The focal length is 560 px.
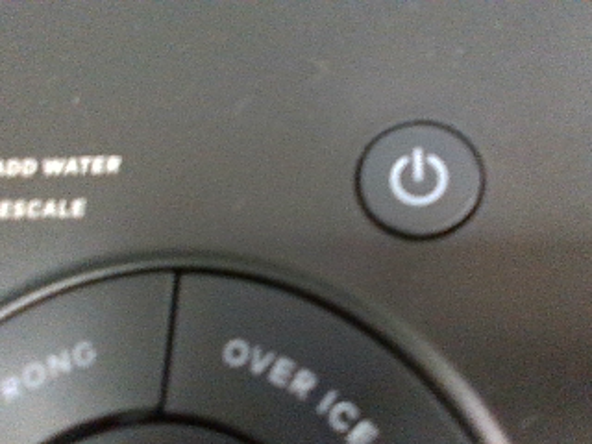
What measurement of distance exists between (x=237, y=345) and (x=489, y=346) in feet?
0.07

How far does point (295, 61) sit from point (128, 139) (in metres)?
0.02

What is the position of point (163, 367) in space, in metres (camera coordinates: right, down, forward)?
(-0.013, 0.013, 0.052)

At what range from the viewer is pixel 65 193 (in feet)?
0.20

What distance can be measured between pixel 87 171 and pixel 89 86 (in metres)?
0.01

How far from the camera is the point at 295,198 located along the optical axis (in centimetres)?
5.7

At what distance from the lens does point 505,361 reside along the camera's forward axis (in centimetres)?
5.0

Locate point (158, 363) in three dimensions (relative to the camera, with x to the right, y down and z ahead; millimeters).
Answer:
(-14, 13, 53)

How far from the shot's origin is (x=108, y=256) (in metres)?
0.06

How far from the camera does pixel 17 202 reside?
6.1cm

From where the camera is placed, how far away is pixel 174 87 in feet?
0.20

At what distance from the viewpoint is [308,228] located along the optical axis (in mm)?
56

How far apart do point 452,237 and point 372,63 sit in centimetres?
2.1

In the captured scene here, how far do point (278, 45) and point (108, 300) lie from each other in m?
0.03

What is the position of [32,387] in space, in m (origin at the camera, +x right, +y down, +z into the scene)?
(-0.025, 0.016, 0.053)

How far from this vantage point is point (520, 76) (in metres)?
0.06

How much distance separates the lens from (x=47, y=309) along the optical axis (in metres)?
0.06
